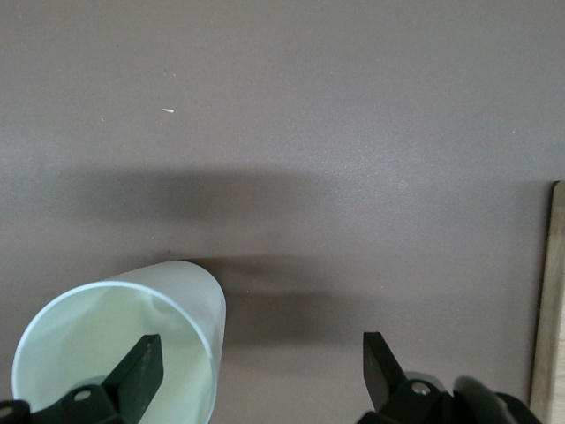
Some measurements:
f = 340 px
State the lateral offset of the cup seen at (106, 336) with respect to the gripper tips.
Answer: About 81 mm left.
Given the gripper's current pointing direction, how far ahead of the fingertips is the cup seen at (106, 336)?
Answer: That'd be 12 mm.
